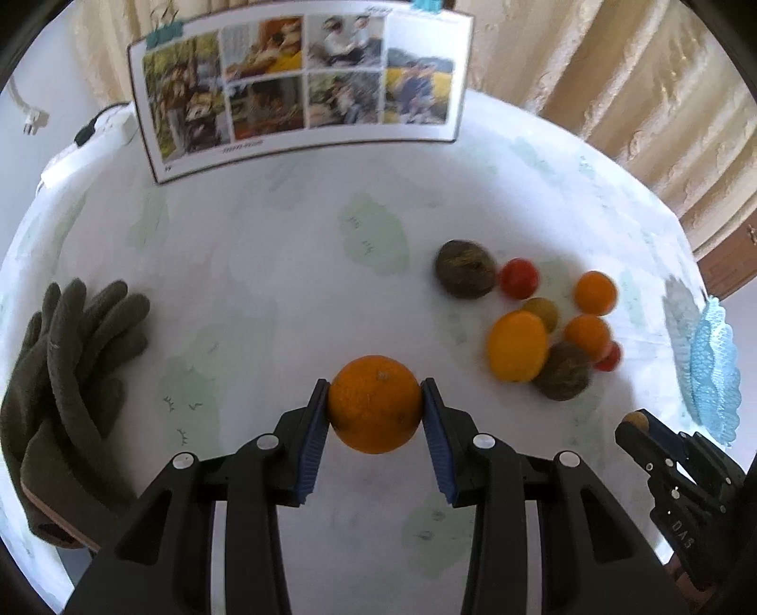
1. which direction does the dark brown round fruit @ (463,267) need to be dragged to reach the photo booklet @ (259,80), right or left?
Left
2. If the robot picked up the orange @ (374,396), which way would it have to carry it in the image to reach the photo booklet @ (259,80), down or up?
Up
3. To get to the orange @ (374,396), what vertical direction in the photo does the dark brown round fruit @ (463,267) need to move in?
Down
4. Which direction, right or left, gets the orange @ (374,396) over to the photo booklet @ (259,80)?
Left
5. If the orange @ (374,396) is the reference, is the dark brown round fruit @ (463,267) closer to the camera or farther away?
Farther
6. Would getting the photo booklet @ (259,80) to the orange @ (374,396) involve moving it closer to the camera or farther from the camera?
Closer
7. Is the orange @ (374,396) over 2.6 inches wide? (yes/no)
No
